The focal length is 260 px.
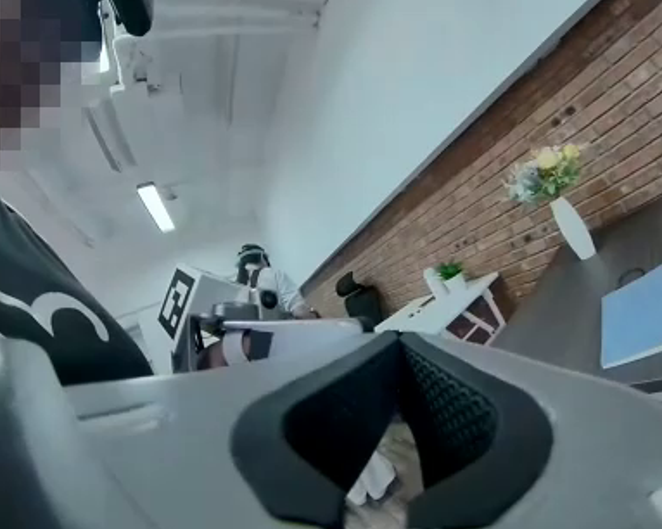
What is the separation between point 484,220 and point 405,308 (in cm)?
83.0

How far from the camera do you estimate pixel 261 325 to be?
179mm

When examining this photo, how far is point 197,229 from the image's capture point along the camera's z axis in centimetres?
431.8

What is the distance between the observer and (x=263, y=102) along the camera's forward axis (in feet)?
7.766

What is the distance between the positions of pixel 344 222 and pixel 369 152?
67.9 centimetres

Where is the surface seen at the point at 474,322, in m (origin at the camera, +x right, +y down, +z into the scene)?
(0.652, 0.298, 1.114)

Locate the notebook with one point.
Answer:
[649, 315]

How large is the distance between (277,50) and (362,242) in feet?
5.968

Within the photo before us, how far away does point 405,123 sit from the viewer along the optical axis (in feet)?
3.689

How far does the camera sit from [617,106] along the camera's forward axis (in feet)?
1.343

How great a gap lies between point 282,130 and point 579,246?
2.639 metres

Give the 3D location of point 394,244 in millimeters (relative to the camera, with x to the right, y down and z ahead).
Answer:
(445, -133, 1805)

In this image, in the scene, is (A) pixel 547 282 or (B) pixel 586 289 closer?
(B) pixel 586 289

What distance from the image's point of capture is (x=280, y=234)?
3777 millimetres

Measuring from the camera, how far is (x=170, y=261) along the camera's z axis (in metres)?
4.130

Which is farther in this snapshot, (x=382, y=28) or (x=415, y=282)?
(x=415, y=282)

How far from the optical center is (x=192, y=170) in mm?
3026

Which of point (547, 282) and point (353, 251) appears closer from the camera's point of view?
point (547, 282)
